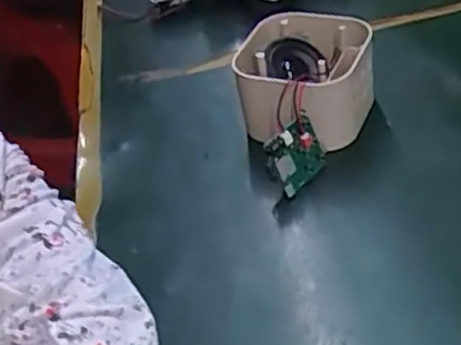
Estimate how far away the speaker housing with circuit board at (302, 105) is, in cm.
50.7
